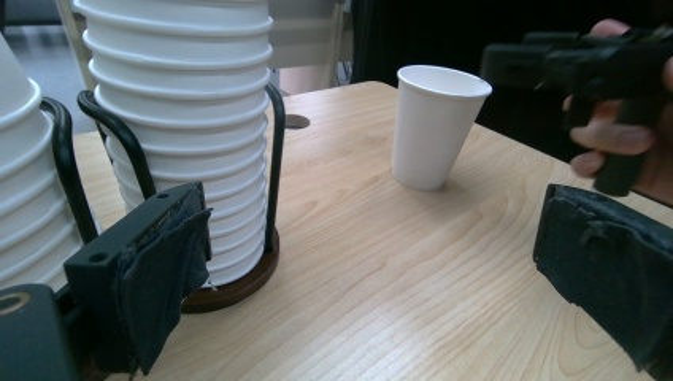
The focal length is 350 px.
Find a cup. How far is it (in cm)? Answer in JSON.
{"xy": [442, 94], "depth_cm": 29.5}
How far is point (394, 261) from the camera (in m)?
0.277
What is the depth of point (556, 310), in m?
0.250
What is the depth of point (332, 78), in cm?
200.1
